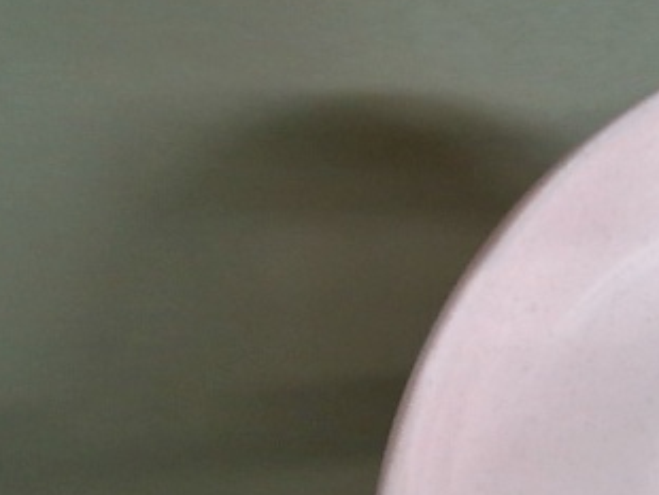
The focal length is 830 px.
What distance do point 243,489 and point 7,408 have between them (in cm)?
7.4

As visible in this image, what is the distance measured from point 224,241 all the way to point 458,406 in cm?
10.2

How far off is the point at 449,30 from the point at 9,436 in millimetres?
174

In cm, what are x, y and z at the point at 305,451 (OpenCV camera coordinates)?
(-0.7, 6.6, 26.5)

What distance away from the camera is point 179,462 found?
0.26 m

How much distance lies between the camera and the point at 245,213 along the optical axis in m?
0.25

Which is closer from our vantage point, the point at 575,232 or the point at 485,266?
the point at 485,266

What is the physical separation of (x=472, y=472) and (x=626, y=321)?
1.93 inches

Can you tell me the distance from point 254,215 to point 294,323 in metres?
0.04

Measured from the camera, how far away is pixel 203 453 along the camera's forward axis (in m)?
0.26

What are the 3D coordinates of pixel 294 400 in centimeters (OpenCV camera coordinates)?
(-1.1, 4.8, 26.1)

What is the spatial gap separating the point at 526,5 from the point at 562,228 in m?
0.11

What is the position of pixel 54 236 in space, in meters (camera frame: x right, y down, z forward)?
(-0.075, -0.003, 0.237)

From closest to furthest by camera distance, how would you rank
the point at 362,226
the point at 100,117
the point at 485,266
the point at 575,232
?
the point at 485,266 < the point at 575,232 < the point at 100,117 < the point at 362,226

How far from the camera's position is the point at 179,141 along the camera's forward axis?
238mm

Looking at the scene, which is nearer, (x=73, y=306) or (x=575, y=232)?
(x=575, y=232)

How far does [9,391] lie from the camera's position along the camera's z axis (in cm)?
24.2

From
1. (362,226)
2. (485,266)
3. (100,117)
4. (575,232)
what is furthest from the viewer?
(362,226)

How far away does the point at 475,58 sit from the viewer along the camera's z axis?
0.25m

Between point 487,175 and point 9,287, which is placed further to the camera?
point 487,175

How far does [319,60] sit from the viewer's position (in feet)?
0.80

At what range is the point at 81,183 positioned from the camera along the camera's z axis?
235mm

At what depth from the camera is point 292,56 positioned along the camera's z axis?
240mm
